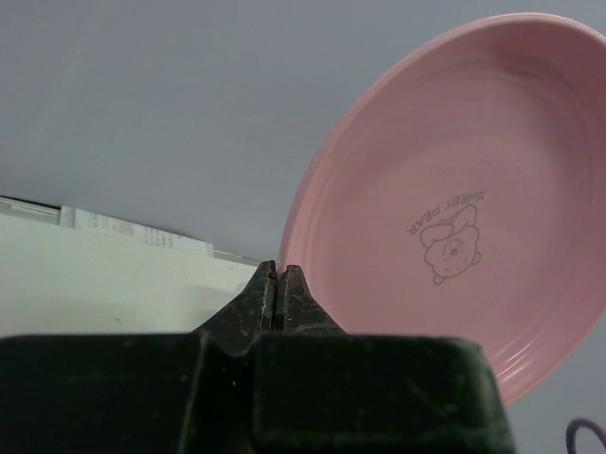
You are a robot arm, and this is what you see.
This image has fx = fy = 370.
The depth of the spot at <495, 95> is 160 mm.
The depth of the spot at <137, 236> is 739 mm.
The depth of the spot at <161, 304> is 673 mm.
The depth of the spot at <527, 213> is 196 mm.
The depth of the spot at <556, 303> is 213 mm.
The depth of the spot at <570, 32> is 140 mm.
